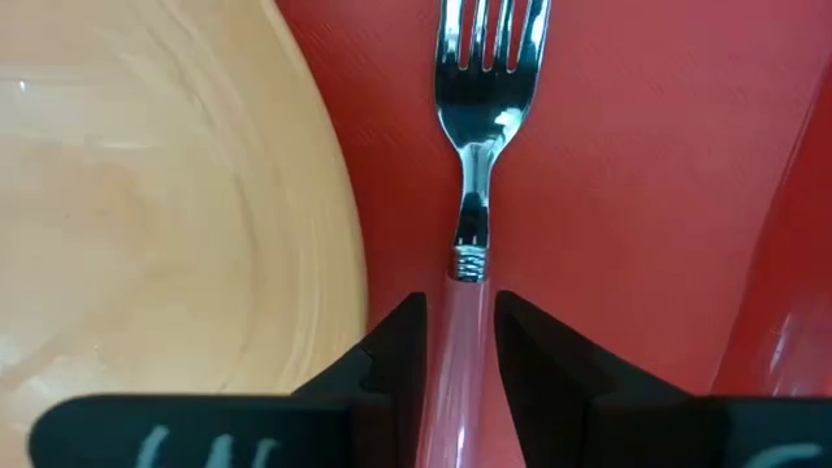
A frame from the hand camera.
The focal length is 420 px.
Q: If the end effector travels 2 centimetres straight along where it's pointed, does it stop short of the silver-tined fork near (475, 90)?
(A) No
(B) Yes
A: A
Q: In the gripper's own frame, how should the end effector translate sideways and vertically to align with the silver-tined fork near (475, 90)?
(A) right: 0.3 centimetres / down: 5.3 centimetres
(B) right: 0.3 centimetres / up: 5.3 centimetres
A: B
